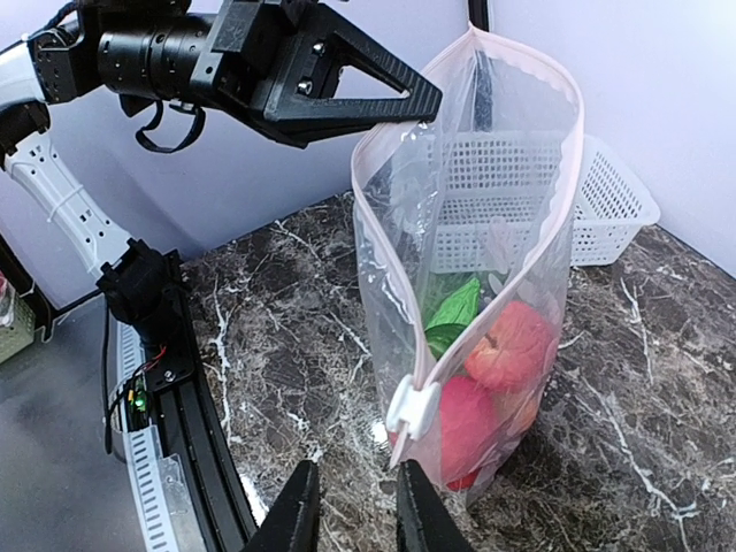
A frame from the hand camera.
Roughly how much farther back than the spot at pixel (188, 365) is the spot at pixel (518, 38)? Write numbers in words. Eighteen centimetres.
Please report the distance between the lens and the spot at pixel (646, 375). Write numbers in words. Thirty-five centimetres.
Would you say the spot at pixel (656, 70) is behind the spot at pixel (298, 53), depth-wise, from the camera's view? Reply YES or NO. YES.
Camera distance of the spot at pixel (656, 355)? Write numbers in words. Thirty-six centimetres.
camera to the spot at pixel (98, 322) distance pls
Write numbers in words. Fifty-seven centimetres.
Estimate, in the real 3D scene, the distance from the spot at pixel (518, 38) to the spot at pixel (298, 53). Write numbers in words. Sixty-nine centimetres.
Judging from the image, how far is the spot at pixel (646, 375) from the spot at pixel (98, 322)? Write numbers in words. Seventy-nine centimetres.
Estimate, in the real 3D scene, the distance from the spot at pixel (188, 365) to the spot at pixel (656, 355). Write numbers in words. Fifty-seven centimetres.
